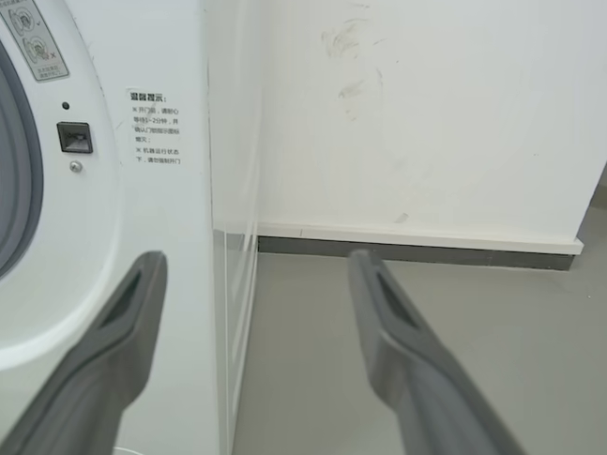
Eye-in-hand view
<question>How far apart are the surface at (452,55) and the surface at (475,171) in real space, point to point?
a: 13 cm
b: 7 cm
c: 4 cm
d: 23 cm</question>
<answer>d</answer>
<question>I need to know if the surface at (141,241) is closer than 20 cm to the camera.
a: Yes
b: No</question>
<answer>b</answer>
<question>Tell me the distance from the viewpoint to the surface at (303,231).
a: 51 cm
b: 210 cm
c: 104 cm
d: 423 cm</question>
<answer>c</answer>
